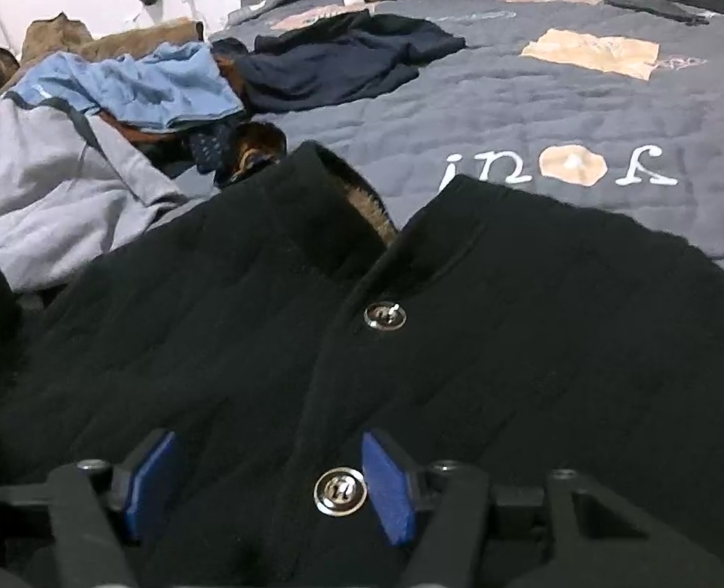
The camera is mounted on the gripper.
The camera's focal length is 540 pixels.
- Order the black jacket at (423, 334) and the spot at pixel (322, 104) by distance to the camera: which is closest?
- the black jacket at (423, 334)
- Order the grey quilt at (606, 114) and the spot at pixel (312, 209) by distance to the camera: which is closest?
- the spot at pixel (312, 209)
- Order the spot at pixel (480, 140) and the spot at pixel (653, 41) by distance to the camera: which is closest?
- the spot at pixel (480, 140)
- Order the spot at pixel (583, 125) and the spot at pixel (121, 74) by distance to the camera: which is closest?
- the spot at pixel (583, 125)
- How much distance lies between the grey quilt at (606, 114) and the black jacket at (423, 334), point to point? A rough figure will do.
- about 37 cm
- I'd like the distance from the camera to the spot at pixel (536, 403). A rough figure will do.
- about 19 cm
